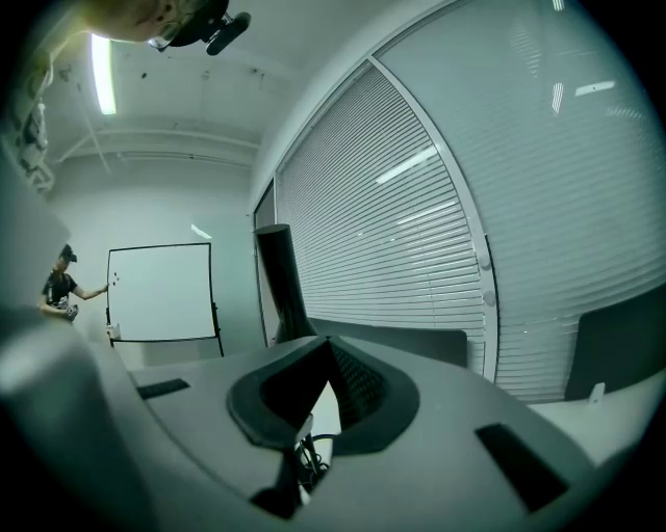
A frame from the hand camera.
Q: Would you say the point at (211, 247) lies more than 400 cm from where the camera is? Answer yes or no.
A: No
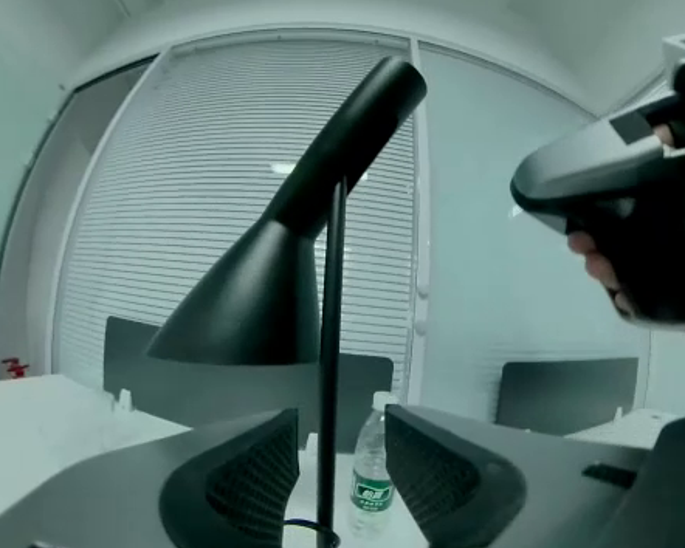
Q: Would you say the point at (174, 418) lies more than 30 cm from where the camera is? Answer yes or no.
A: Yes
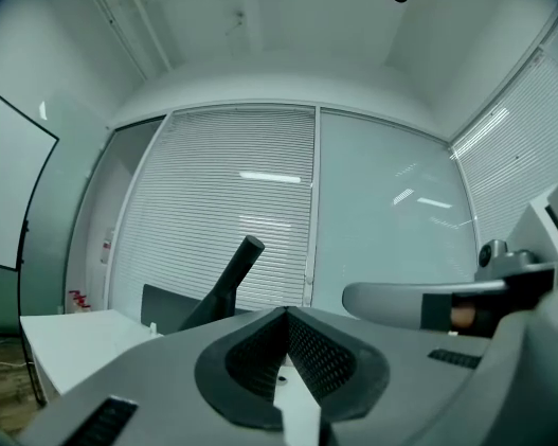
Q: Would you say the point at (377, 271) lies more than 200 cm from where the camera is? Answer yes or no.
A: No
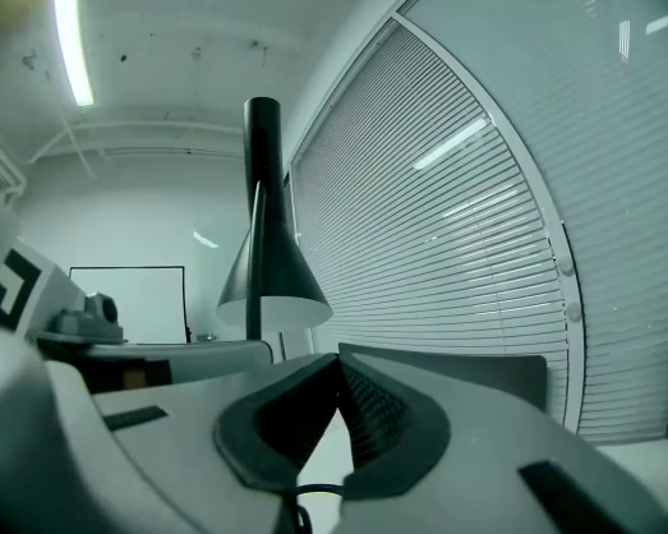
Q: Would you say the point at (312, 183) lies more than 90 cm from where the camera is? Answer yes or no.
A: Yes
